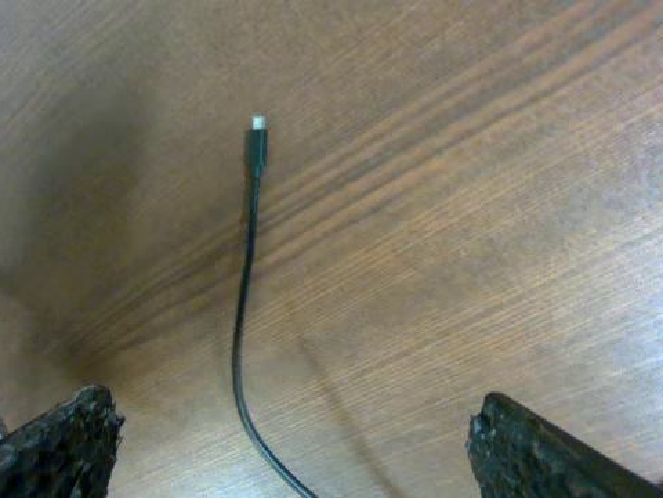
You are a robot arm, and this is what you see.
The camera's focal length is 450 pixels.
estimated depth of the surface at <66, 46>: 0.271 metres
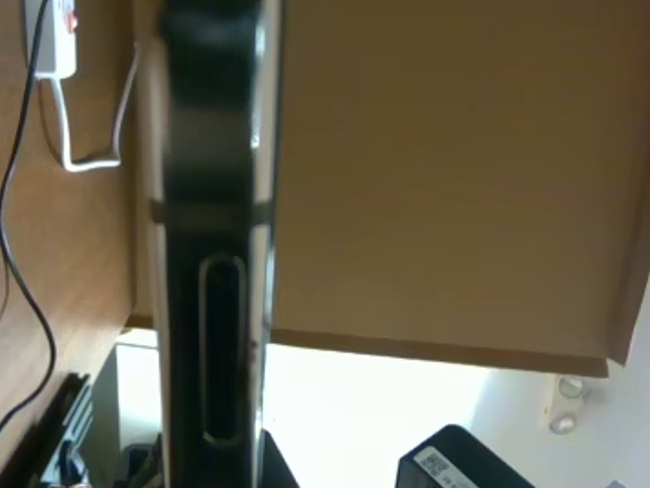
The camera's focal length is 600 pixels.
estimated depth of the surface at <101, 282>: 0.715 metres
